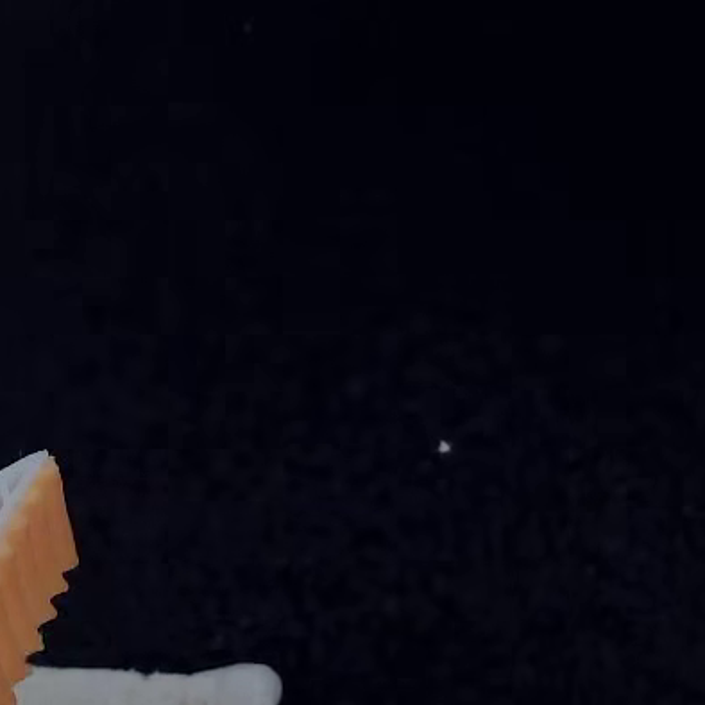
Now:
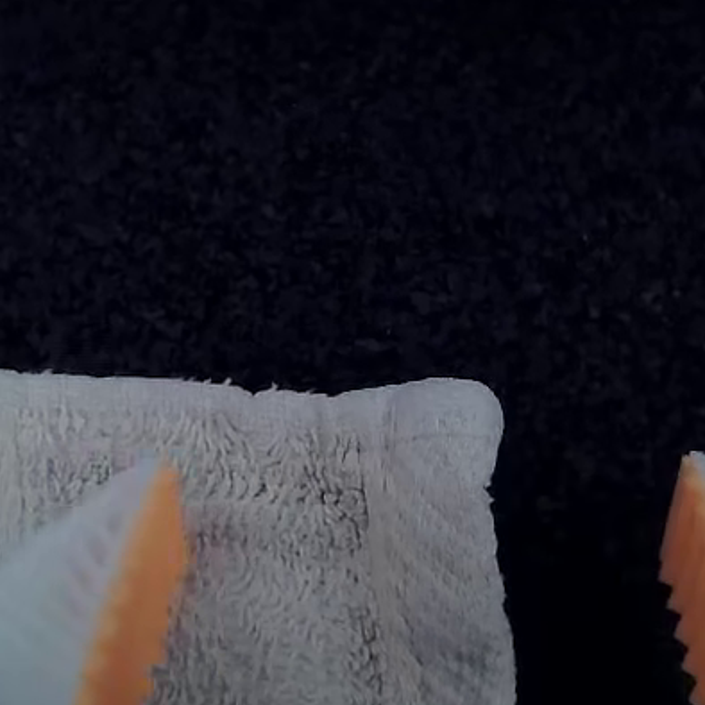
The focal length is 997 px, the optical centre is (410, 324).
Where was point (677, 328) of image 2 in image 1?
[409, 625]
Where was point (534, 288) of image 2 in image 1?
[313, 608]
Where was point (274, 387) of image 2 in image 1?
[160, 672]
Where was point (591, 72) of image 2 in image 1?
[353, 461]
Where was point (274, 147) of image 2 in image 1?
[153, 530]
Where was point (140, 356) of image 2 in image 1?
[84, 656]
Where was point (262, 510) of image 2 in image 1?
out of view
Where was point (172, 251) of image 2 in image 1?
[98, 595]
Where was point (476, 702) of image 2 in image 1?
out of view
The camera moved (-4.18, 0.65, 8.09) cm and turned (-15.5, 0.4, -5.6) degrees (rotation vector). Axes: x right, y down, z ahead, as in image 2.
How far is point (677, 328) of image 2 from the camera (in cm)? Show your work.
Match in image 1: (409, 625)
Lens distortion: too large to triangulate
Depth by eye ≈ 13.2 cm
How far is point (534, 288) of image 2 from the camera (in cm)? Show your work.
Match in image 1: (313, 608)
Lens distortion: too large to triangulate
Depth by eye ≈ 13.1 cm
